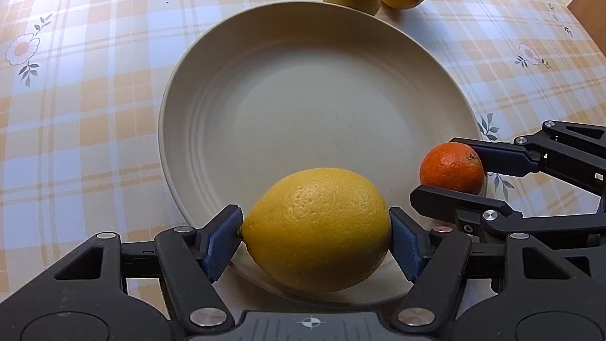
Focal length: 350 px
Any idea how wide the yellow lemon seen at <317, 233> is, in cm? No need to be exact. 6 centimetres
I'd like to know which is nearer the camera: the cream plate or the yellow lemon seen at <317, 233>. the yellow lemon
